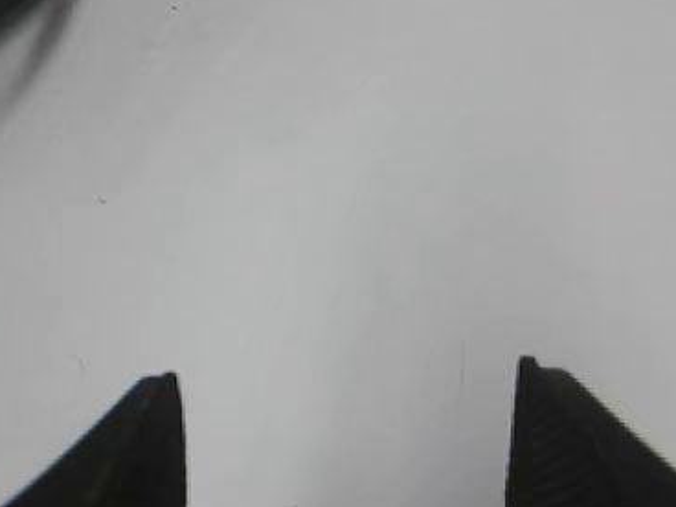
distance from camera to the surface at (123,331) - 15 inches.
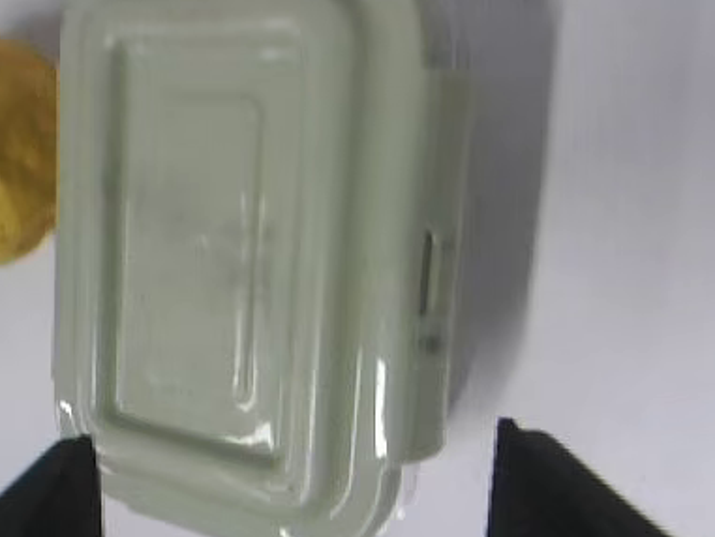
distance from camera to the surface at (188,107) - 8 inches.
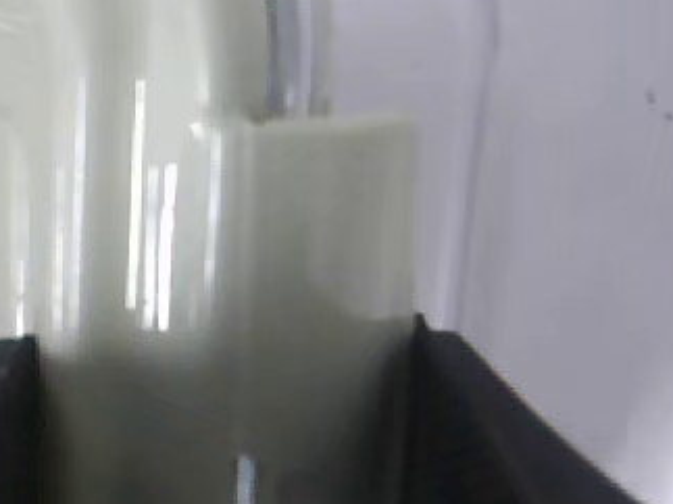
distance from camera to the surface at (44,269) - 4 inches.
